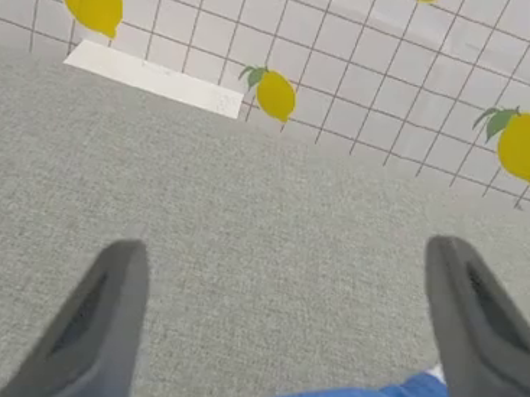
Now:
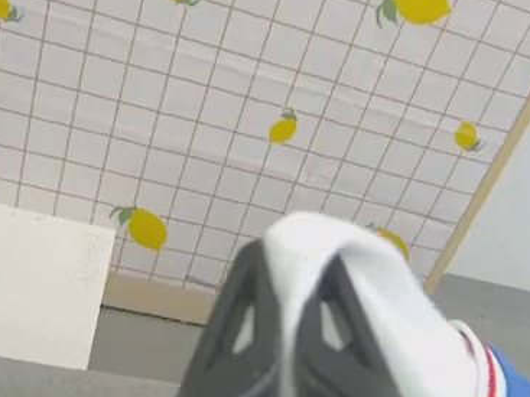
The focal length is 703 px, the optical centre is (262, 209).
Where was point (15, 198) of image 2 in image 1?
[146, 49]
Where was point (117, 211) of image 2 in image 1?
[247, 72]
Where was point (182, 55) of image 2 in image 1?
out of view
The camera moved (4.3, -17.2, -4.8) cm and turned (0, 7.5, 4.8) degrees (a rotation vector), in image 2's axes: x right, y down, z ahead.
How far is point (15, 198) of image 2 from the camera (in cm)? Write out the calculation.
Same point in image 1: (146, 49)
Lens distortion: small
Corrected for the turn = (146, 49) rotated by (0, -7.5, -4.8) degrees = (35, 58)
Disparity in y = 58 - 198 = -140 px
Pixels from centre = 58 - 209 = -151 px
Depth = (focal length · move down - pixels from centre · move ahead) / disparity = (703 · (-17.2) - (-151) · (-4.8)) / (-140) = (-12091.6 - 724.8) / (-140) = -12816.4 / (-140) = 91.5 cm
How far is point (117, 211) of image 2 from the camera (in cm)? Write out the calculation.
Same point in image 1: (247, 72)
Lens distortion: small
Corrected for the turn = (247, 72) rotated by (0, -7.5, -4.8) degrees = (143, 76)
Disparity in y = 76 - 211 = -135 px
Pixels from centre = 76 - 209 = -133 px
Depth = (focal length · move down - pixels from centre · move ahead) / disparity = (703 · (-17.2) - (-133) · (-4.8)) / (-135) = (-12091.6 - 638.4) / (-135) = -12730 / (-135) = 94.3 cm
